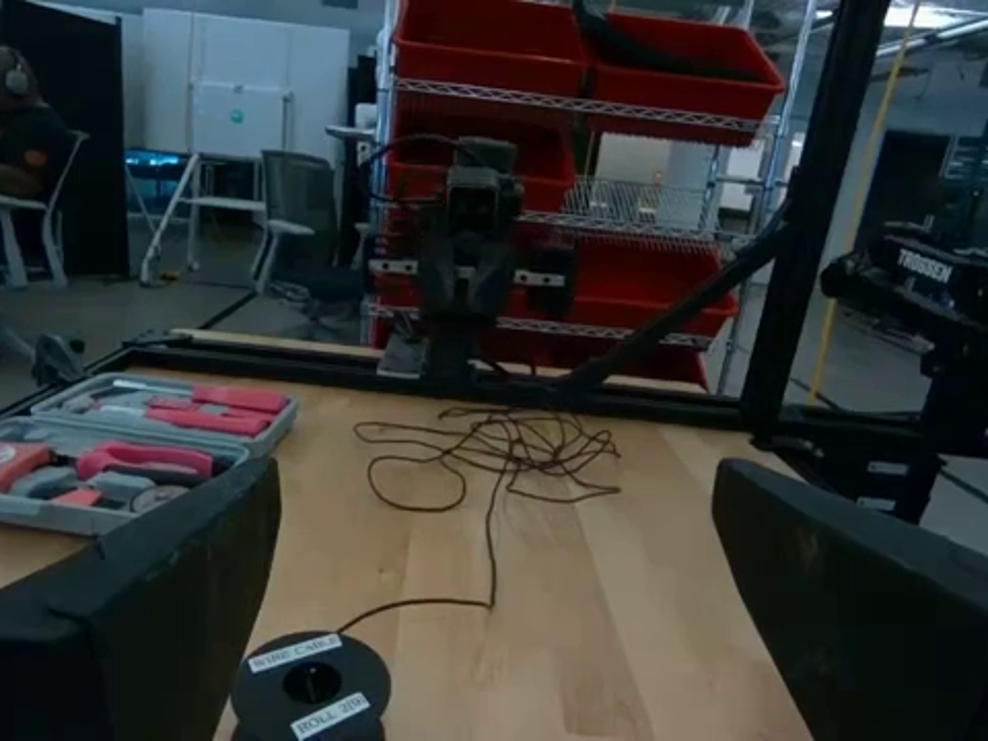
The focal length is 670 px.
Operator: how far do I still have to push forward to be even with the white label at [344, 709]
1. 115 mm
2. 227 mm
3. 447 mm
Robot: 1
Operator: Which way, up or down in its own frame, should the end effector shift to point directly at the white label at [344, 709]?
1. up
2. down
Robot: 2
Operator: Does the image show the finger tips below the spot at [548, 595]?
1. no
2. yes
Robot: 1
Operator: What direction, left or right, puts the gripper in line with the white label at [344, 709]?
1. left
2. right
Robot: 1
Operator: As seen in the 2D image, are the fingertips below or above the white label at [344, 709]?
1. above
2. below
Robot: 1
